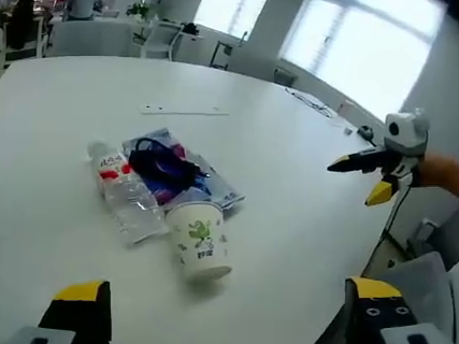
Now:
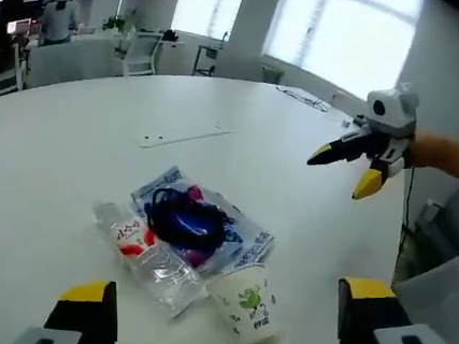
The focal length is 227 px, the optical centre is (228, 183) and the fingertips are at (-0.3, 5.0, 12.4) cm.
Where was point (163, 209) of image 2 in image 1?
[146, 155]
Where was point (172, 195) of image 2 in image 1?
[157, 147]
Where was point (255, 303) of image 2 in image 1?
[203, 235]
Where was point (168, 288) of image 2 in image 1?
[133, 216]
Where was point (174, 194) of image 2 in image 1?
[159, 146]
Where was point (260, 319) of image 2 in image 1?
[204, 250]
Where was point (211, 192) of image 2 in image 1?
[193, 154]
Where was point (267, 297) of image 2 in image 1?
[216, 234]
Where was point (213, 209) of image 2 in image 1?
[190, 164]
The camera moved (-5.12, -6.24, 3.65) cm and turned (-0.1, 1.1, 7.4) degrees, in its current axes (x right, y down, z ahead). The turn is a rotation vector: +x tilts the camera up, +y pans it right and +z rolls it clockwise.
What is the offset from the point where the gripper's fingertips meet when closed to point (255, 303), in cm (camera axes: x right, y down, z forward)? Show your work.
Match in image 1: (203, 235)
Lens distortion: too large to triangulate
Depth by eye ≈ 20.4 cm
Right of the camera ≈ 2.7 cm
Down from the camera ≈ 12.1 cm
Offset = (right, down, depth) − fingertips = (2.7, 12.1, 20.4) − (-0.3, 5.0, 12.4) = (3.0, 7.1, 8.0) cm
Would closing now pinch that exact spot? no
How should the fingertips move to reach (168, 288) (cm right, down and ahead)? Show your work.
Match in image 1: (133, 216)
Lens distortion: too large to triangulate
Depth by eye ≈ 22.3 cm
Right of the camera ≈ -6.5 cm
Down from the camera ≈ 11.5 cm
Offset = (right, down, depth) − fingertips = (-6.5, 11.5, 22.3) − (-0.3, 5.0, 12.4) = (-6.2, 6.5, 9.9) cm
Would closing now pinch that exact spot? no
